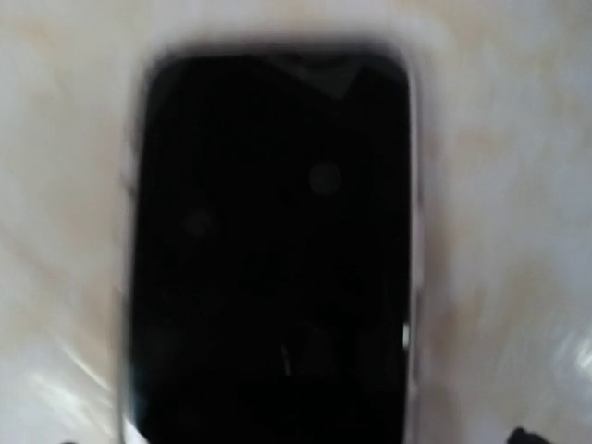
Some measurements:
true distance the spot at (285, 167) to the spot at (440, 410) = 74 millimeters.
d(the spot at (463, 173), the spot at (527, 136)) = 22 millimeters.
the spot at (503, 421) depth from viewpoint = 111 millimeters.
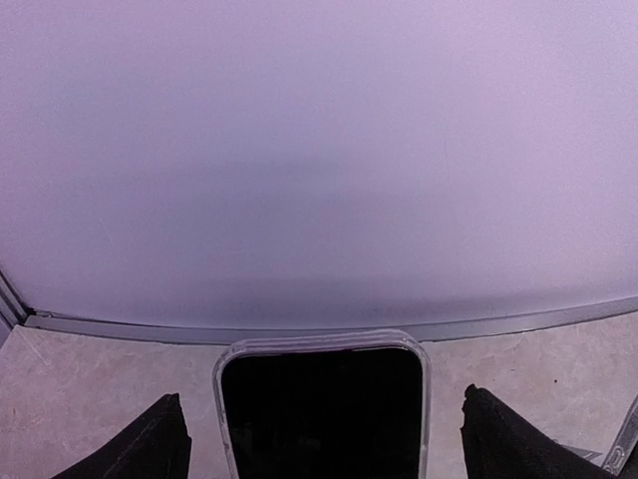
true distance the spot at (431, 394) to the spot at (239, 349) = 216 millimeters.
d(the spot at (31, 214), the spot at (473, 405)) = 402 millimeters.
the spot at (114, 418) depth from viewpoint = 252 millimeters.
